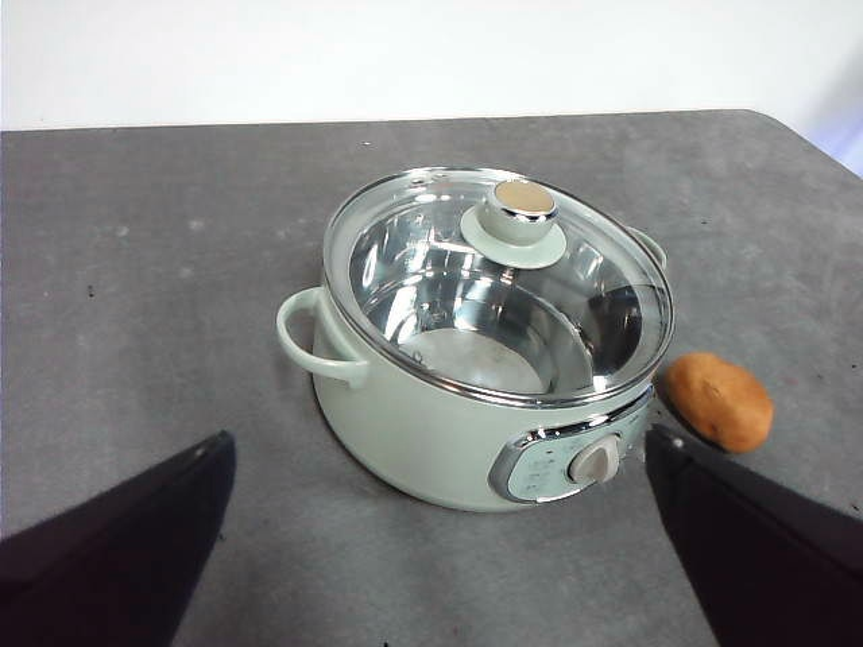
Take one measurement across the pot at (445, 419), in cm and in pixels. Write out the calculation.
Physical size ≈ 23.1 cm
Opposite edges: (322, 257), (643, 425)
Apparent size = √((643 - 322)² + (425 - 257)²) = 362 px
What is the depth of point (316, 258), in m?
0.60
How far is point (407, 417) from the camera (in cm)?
35.7
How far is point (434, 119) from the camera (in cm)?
84.7
